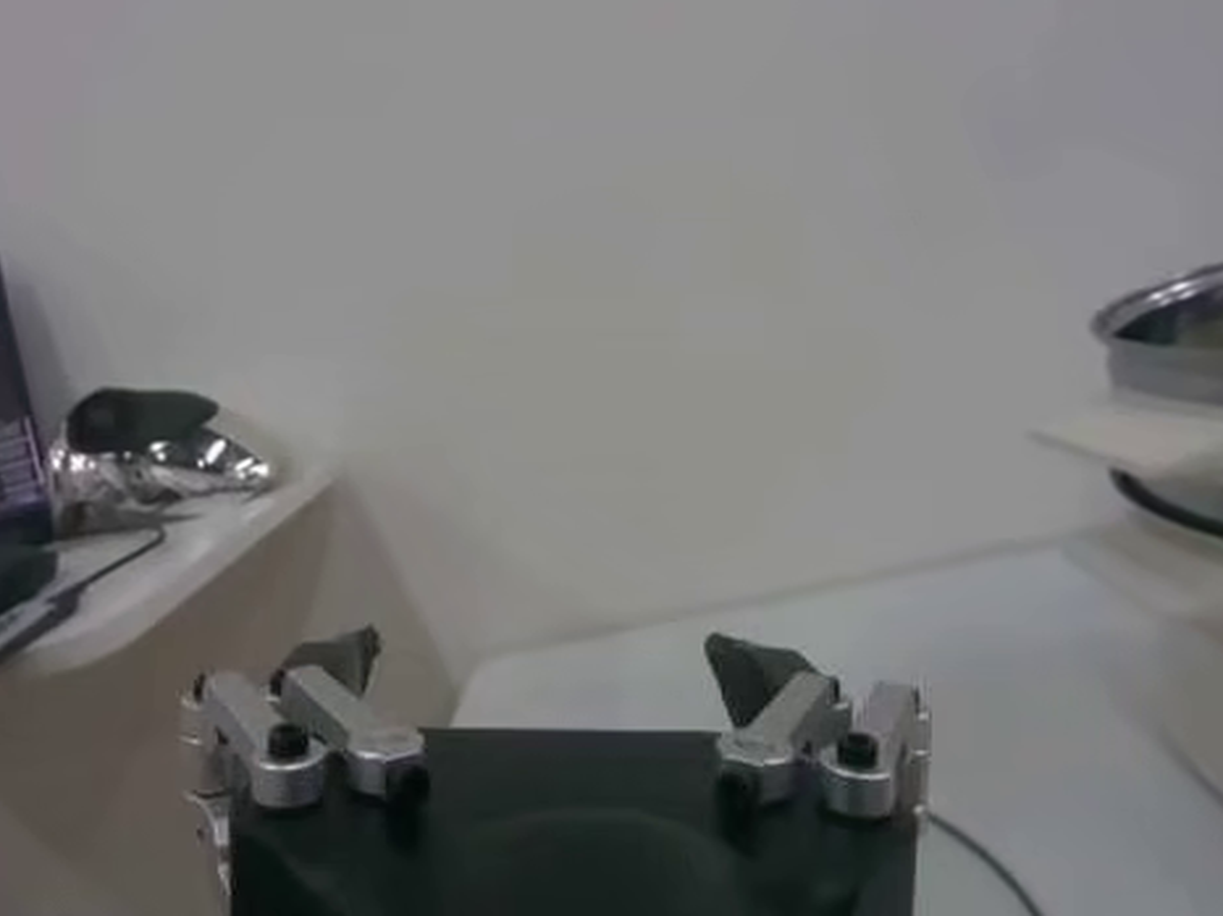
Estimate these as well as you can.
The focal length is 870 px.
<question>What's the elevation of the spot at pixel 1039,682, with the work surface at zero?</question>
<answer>~0 millimeters</answer>
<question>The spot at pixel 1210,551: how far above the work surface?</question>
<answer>~147 millimeters</answer>
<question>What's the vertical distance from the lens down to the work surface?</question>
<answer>~322 millimeters</answer>
